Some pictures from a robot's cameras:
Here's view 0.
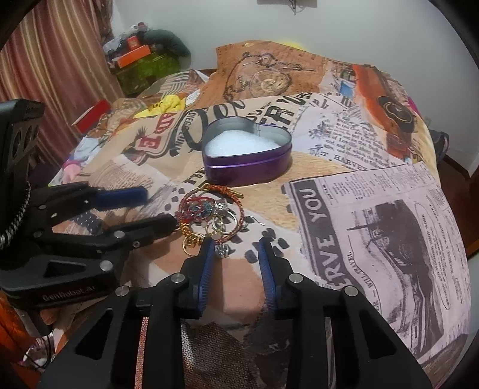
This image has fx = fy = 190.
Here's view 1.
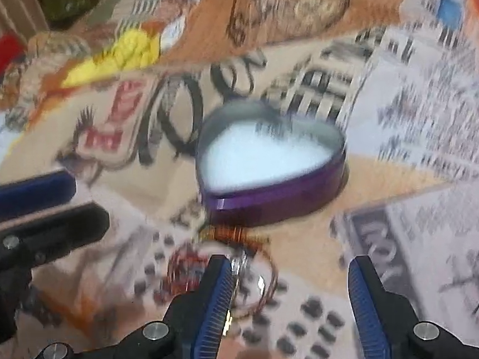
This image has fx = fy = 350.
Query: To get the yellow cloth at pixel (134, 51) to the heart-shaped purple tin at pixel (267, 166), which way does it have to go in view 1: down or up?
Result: down
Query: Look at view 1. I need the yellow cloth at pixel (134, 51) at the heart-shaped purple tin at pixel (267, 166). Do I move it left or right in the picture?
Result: right
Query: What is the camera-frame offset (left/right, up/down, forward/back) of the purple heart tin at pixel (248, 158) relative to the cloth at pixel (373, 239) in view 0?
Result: left 114 millimeters, up 74 millimeters, forward 35 millimeters
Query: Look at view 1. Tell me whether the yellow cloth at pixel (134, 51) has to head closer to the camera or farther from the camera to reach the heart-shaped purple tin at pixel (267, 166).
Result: closer
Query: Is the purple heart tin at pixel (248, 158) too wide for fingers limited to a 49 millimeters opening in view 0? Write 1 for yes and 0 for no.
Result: 1
